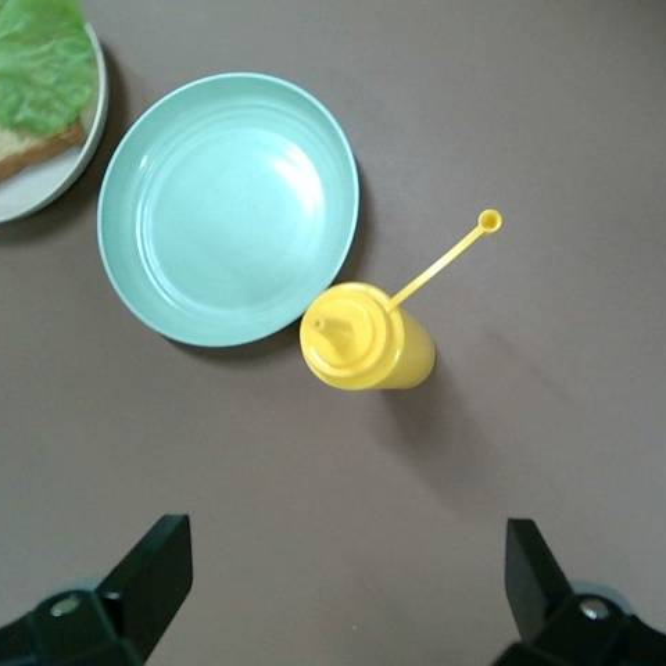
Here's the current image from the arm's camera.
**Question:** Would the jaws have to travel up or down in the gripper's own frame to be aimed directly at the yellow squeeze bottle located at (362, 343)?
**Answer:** Move up.

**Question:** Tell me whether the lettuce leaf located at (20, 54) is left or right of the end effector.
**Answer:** My answer: left.

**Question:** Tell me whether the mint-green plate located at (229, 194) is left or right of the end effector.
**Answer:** My answer: left.

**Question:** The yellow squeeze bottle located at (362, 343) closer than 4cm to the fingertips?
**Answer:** No.

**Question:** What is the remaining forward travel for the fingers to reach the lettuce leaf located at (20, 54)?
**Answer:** Still 26.7cm.

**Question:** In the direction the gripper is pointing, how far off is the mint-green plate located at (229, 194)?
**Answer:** Approx. 25.6cm.

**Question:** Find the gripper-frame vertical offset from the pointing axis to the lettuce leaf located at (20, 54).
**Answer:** The TCP, moving up or down in gripper coordinates to center on the lettuce leaf located at (20, 54), needs to go 24.1cm up.

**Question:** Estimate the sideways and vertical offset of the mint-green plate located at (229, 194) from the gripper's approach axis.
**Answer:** The gripper should go 10.6cm to the left and 13.6cm up.

